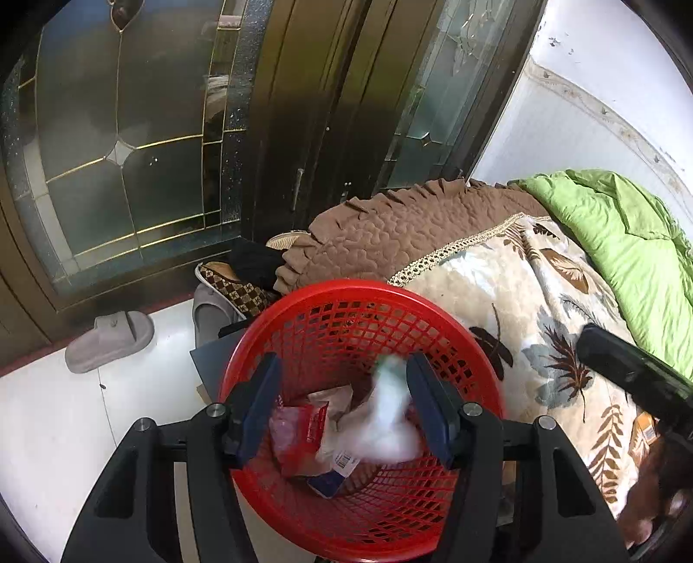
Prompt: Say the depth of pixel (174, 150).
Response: 0.369 m

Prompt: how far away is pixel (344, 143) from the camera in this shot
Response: 0.585 m

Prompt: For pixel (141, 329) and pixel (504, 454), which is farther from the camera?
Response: Pixel (141, 329)

